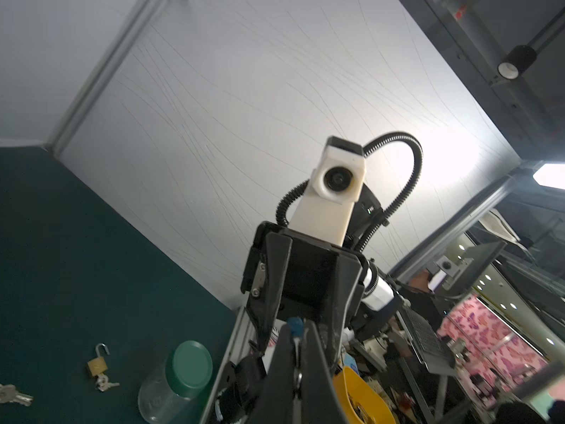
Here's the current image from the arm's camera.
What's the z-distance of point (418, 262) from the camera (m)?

0.738 m.

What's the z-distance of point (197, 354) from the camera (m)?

0.460 m.

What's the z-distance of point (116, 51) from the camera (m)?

0.647 m.

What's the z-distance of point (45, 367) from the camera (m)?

0.393 m.

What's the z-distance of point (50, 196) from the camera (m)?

0.601 m.

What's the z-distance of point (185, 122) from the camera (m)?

0.705 m.

